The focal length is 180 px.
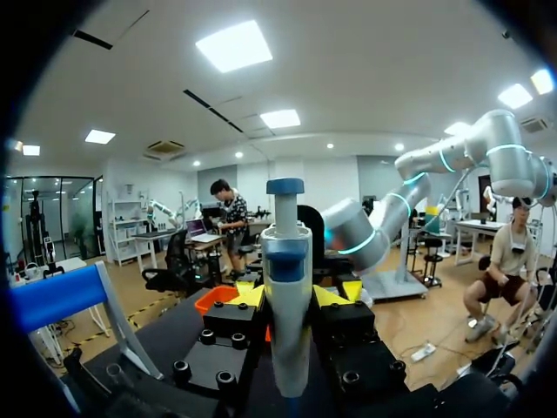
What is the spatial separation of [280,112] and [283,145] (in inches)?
58.92

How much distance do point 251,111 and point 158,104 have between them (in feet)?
4.819

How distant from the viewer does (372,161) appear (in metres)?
4.841

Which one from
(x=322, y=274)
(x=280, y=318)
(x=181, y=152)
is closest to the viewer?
(x=280, y=318)

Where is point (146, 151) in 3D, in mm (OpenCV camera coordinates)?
(-3299, -1543, 3202)

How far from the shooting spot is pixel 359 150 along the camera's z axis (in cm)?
440.6

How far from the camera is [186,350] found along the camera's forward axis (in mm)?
334

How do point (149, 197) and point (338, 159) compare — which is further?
point (338, 159)

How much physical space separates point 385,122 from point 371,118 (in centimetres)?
32.2

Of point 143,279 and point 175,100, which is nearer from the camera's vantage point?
point 175,100

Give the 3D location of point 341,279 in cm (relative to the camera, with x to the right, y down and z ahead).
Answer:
(6.3, 7.1, 19.9)

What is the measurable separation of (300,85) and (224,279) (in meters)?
2.979

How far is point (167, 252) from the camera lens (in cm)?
132.0

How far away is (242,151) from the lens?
4.321 meters

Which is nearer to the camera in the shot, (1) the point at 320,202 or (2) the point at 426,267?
(2) the point at 426,267

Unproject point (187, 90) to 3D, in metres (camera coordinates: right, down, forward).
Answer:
(-1.231, -1.575, 1.626)

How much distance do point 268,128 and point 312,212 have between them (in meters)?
3.541

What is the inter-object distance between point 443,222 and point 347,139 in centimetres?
280.6

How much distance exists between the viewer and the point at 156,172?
421.8 cm

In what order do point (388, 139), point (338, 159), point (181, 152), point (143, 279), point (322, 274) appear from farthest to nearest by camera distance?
point (338, 159), point (181, 152), point (388, 139), point (143, 279), point (322, 274)

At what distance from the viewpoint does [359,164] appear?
492.2cm

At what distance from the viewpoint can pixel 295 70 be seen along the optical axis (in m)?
1.579

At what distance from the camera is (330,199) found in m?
5.099
